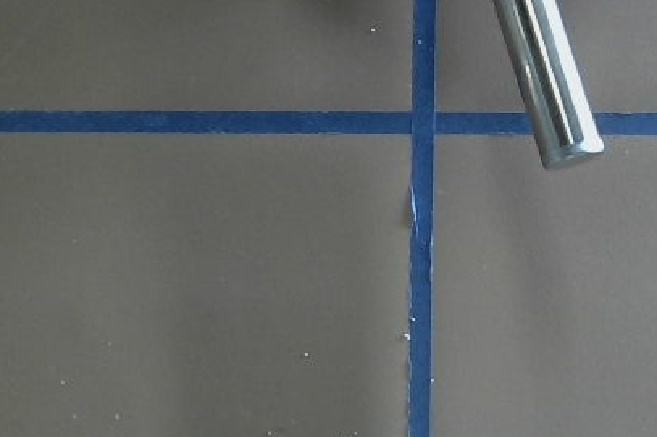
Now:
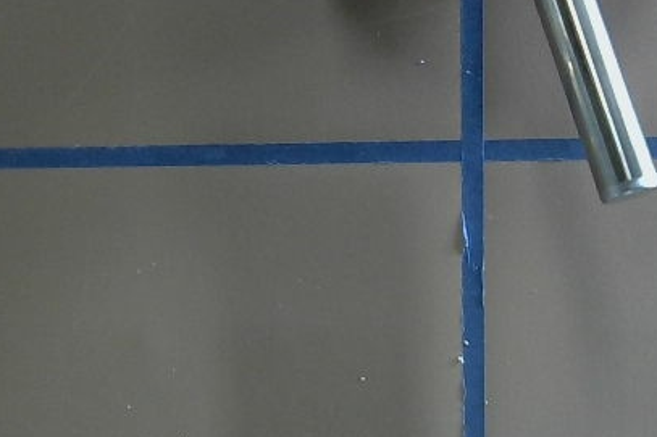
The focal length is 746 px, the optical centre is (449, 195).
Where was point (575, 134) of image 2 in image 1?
[523, 103]
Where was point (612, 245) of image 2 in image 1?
[562, 222]
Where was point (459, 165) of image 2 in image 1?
[409, 137]
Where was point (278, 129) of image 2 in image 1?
[223, 97]
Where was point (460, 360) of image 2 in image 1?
[407, 336]
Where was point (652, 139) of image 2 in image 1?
[605, 115]
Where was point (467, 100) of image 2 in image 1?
[418, 71]
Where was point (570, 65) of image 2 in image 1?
[514, 24]
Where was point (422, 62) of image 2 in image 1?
[372, 30]
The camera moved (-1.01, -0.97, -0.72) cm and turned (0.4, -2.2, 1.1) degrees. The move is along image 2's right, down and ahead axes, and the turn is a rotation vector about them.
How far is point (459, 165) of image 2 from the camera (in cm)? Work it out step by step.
In image 1: (409, 137)
Lens distortion: small
With the camera's turn undone = (409, 137) rotated by (-0.4, 2.2, -1.1) degrees = (437, 143)
Shift in x = 437 - 459 = -22 px
Pixels from centre = 437 - 449 = -12 px
Depth = (focal length * move right - pixels from centre * move ahead) / shift = (746 * (-1.01) - (-12) * (-0.72)) / (-22) = (-753.46 - 8.64) / (-22) = -762.1 / (-22) = 34.6 cm
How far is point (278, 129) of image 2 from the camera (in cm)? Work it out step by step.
In image 1: (223, 97)
Lens distortion: small
With the camera's turn undone = (223, 97) rotated by (-0.4, 2.2, -1.1) degrees = (252, 107)
Shift in x = 252 - 278 = -26 px
Pixels from centre = 252 - 449 = -197 px
Depth = (focal length * move right - pixels from centre * move ahead) / shift = (746 * (-1.01) - (-197) * (-0.72)) / (-26) = (-753.46 - 141.84) / (-26) = -895.3 / (-26) = 34.4 cm
